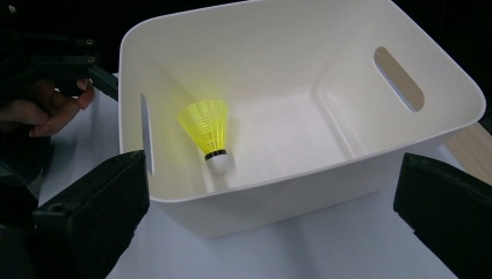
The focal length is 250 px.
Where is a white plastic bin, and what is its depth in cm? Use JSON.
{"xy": [313, 65], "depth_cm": 34.1}
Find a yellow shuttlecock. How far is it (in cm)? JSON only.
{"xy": [202, 119], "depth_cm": 30.2}
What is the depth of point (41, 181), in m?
0.306
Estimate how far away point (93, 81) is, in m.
0.230
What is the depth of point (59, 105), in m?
0.272
